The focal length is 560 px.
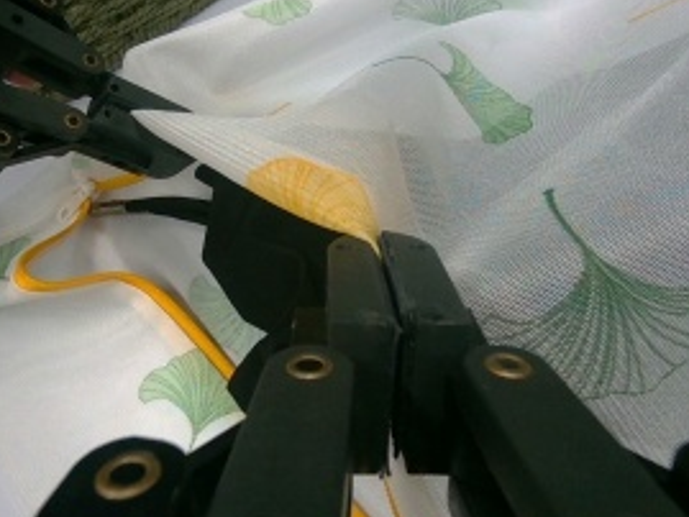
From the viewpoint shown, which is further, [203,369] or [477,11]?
[477,11]

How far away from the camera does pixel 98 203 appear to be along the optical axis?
260 millimetres

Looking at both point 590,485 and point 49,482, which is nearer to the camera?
point 590,485

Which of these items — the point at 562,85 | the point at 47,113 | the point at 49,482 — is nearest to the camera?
the point at 47,113

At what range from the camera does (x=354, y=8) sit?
0.274m

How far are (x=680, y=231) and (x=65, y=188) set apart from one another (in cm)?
27.2

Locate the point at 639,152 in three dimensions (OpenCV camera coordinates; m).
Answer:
(0.125, -0.045, 0.239)

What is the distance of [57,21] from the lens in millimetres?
187

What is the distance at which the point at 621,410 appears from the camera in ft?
0.664

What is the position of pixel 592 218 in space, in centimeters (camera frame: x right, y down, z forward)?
(10.0, -1.6, 22.8)

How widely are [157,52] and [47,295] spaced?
0.397ft

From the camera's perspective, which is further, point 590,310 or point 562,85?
point 562,85

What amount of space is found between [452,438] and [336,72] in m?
0.225

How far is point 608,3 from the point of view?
0.276 m

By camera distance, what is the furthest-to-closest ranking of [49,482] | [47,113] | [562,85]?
[562,85]
[49,482]
[47,113]

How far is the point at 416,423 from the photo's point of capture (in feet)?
0.268

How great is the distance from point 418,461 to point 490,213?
0.539 ft

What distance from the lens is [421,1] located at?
0.281m

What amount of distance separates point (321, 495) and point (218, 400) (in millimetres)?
170

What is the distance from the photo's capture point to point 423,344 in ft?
0.259

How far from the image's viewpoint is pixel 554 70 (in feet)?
0.859

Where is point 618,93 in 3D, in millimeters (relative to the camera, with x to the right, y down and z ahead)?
(124, -75, 253)

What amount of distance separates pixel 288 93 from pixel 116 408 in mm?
162
